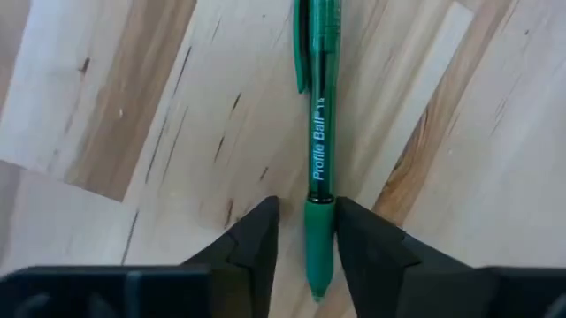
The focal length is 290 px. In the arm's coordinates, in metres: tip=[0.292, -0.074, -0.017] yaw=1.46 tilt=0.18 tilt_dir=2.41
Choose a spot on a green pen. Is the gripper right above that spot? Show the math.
Green pen: at (317, 70)
Spot straight below the gripper: (311, 211)
Gap right in the picture ≈ -0.001 m
Gap up in the picture ≈ 0.050 m
Picture right, in the arm's axes = (cos(yaw), sin(yaw)) = (cos(1.46), sin(1.46)) = (0.111, 0.994)
Picture up, in the arm's axes = (-sin(yaw), cos(yaw)) = (-0.994, 0.111)
Move = gap right * picture right + gap up * picture up = -0.001 * (0.111, 0.994) + 0.050 * (-0.994, 0.111) = (-0.050, 0.005) m
Goal = tip + move = (0.292, -0.074) + (-0.050, 0.005) = (0.242, -0.069) m
Distance to move = sqrt((-0.050)^2 + 0.005^2) = 0.050 m
Lined up (within 0.02 m)? 0.050 >= 0.02, so no
